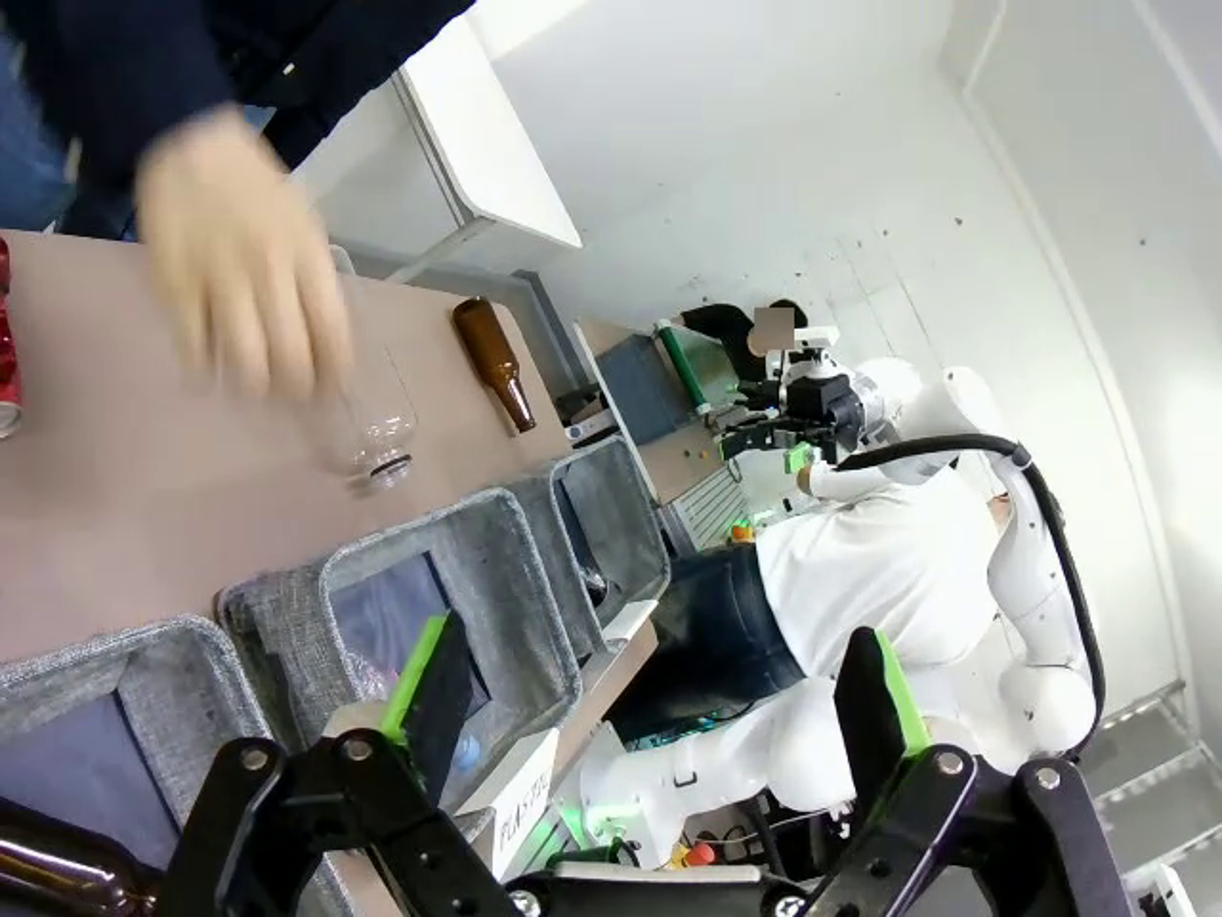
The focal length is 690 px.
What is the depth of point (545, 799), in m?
0.59
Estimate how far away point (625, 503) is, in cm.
93.0
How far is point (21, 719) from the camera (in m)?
0.26
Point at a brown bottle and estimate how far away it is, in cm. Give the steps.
Pixel: (478, 323)
Edge pixels: (466, 300), (526, 430)
Apparent size = sqrt((526 - 466)^2 + (430 - 300)^2) = 143 px
True size ≈ 19.1 cm
Depth = focal length * true size / apparent size = 690 * 19.1 / 143 = 92.2 cm
